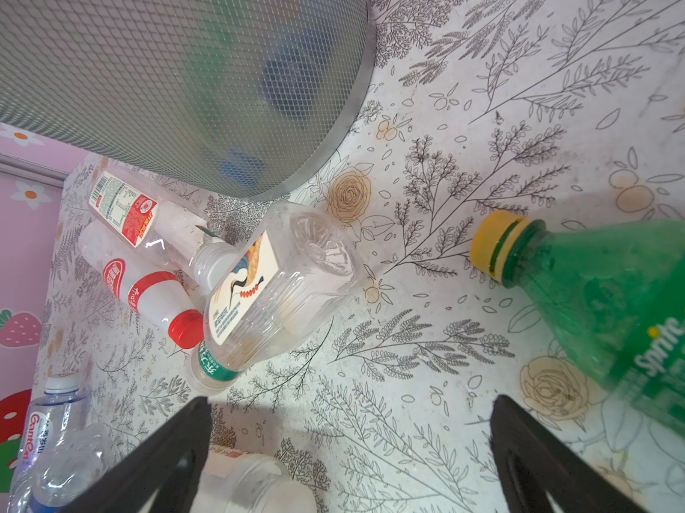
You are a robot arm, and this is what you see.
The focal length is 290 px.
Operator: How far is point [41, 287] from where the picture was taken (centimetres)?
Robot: 64.9
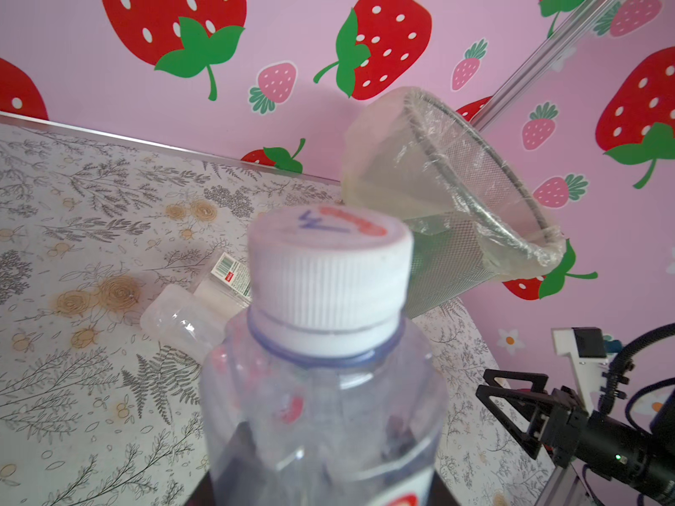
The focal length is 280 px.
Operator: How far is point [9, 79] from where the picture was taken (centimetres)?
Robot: 34.4
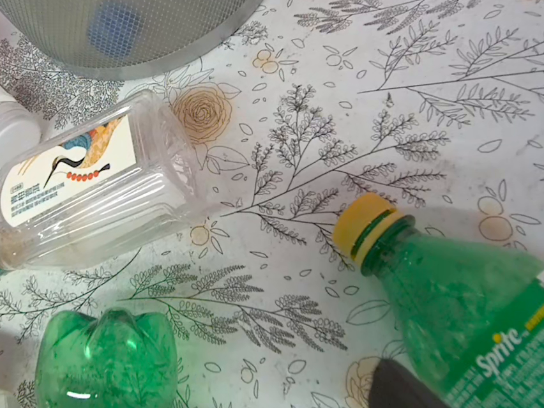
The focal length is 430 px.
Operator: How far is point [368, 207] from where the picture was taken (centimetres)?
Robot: 21.0
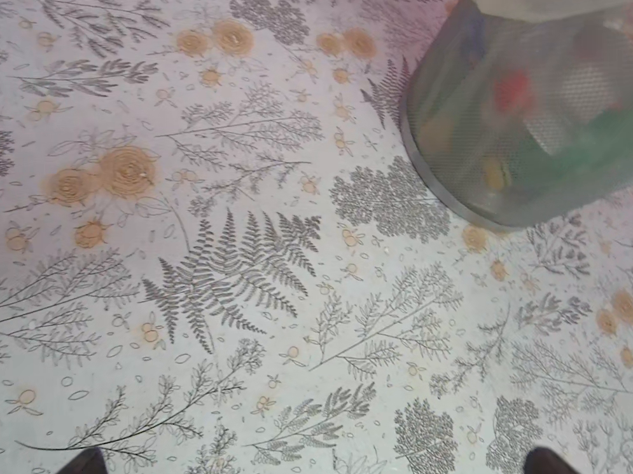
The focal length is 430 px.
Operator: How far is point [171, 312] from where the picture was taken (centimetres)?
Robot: 31.9
